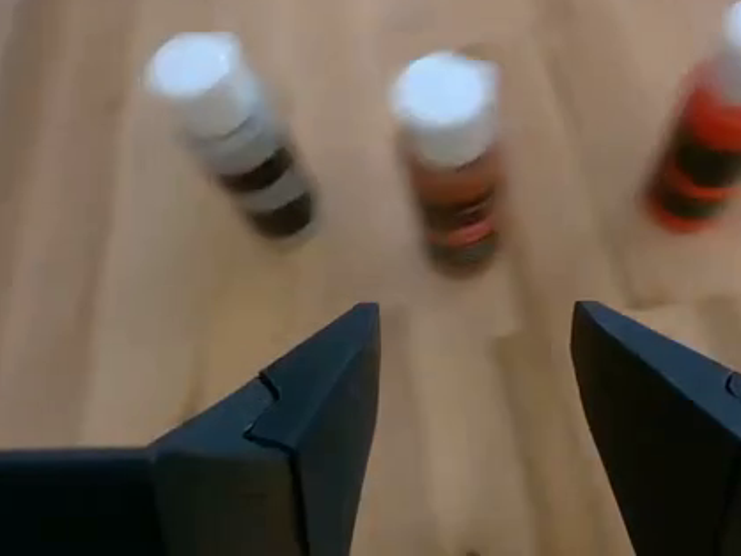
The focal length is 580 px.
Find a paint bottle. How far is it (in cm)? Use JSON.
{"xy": [202, 80], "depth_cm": 17.5}
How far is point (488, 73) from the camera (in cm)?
28.8
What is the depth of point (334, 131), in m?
0.28
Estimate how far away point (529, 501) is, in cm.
20.0
